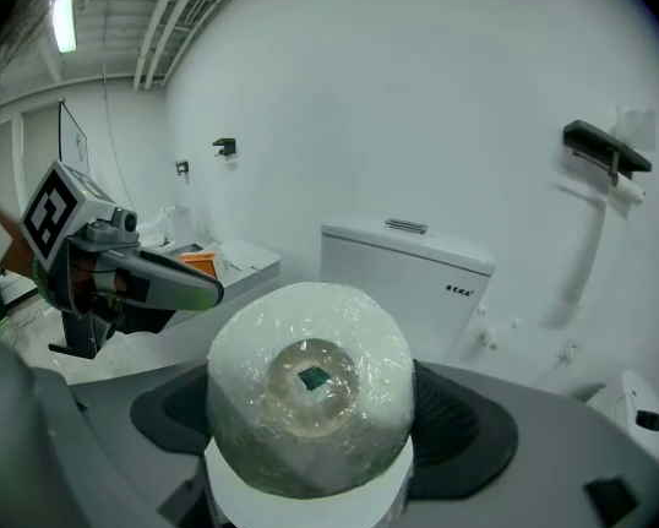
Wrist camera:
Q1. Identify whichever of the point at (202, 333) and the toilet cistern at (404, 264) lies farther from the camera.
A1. the point at (202, 333)

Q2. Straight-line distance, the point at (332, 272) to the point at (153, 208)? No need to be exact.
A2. about 322 centimeters

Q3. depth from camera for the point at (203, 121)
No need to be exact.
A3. about 116 centimeters

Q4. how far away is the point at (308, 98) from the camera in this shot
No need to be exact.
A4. about 67 centimeters

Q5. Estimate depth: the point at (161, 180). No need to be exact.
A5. about 202 centimeters

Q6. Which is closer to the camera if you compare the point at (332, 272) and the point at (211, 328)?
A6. the point at (332, 272)

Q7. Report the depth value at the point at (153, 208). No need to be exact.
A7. about 205 centimeters

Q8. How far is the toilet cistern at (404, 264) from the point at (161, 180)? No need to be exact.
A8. about 339 centimeters

